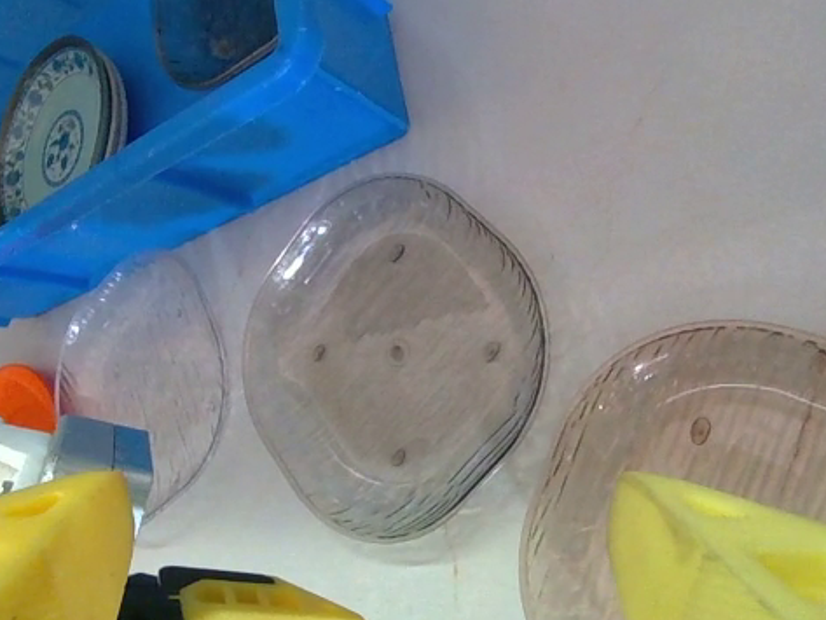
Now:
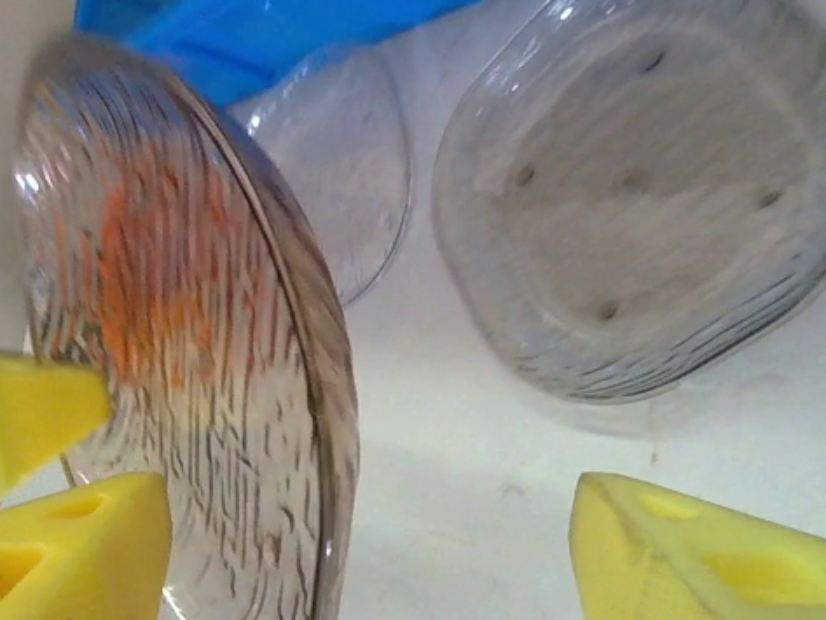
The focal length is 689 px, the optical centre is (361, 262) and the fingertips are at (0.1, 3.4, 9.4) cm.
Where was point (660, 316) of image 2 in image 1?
[437, 457]
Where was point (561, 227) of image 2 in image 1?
[352, 394]
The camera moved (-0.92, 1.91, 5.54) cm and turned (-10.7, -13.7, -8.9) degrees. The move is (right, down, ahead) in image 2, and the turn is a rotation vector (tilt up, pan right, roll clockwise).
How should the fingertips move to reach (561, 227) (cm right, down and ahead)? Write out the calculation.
Match in image 1: (352, 394)
Lens distortion: small
With the camera's turn undone = (352, 394) rotated by (10.7, 13.7, 8.9) degrees = (507, 275)
Disparity in x = 507 - 561 = -54 px
Pixels from centre = 507 - 361 = 146 px
Depth = (focal length * move right - pixels from centre * move ahead) / disparity = (689 * (-0.92) - 146 * 5.54) / (-54) = (-633.88 - 808.84) / (-54) = -1442.72 / (-54) = 26.7 cm
Right of the camera = (x - centre x) * depth / focal length = (561 - 361) * 26.7 / 689 = 7.8 cm
Down from the camera = (y - centre y) * depth / focal length = (227 - 262) * 26.7 / 689 = -1.4 cm
From the fingertips = (right, down, depth) - fingertips = (7.8, -1.4, 26.7) - (0.1, 3.4, 9.4) = (7.7, -4.8, 17.3) cm
Would closing now pinch that exact spot? no
